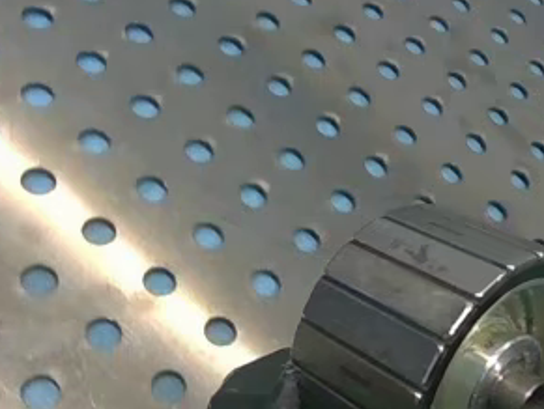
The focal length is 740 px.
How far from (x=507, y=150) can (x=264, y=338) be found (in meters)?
0.11

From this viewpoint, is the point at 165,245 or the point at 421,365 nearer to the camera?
the point at 421,365

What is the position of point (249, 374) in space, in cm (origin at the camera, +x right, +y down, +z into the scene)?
(-0.3, 2.1, 9.2)

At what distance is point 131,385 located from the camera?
0.526ft

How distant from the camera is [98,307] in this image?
169 mm

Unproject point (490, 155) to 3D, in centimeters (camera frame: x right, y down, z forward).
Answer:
(7.0, -1.5, 23.6)

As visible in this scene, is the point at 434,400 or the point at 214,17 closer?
the point at 434,400

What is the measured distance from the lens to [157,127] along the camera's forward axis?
201 mm

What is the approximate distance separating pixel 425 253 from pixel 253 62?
5.64 inches

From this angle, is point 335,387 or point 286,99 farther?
point 286,99

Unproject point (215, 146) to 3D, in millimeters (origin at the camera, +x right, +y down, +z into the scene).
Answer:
(-14, -15, 203)

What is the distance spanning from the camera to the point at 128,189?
0.617ft

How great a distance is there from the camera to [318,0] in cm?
24.6

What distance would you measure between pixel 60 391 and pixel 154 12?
0.11 m

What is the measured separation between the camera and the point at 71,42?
0.21 meters

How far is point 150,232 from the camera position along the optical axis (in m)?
0.18

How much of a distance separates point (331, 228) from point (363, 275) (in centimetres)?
10.8

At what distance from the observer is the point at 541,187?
0.24 meters

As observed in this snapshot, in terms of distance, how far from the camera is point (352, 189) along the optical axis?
209mm

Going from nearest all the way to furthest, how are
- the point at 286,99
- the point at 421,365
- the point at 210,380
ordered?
the point at 421,365, the point at 210,380, the point at 286,99

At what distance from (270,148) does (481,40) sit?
10.3cm

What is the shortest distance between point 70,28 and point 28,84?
0.02m

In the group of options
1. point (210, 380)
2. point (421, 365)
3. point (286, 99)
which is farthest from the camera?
point (286, 99)
